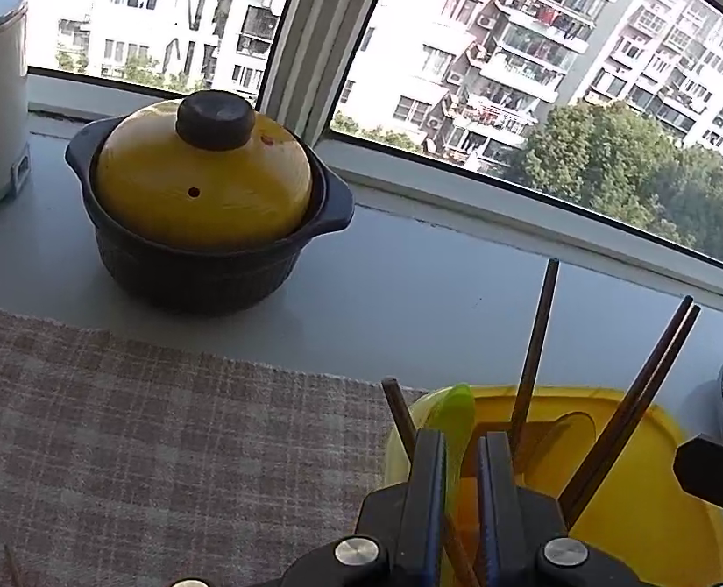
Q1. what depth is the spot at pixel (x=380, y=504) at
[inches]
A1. The spot at pixel (x=380, y=504) has a depth from the camera of 3.7 inches.

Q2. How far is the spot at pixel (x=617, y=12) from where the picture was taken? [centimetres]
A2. The spot at pixel (x=617, y=12) lies at roughly 40.5 centimetres from the camera.

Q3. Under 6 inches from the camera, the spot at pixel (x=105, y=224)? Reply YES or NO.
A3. NO

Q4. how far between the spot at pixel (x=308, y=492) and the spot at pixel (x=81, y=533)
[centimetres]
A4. The vector from the spot at pixel (x=308, y=492) to the spot at pixel (x=81, y=533) has a length of 13.1 centimetres.

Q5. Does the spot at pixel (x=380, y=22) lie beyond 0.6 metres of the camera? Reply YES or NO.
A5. NO

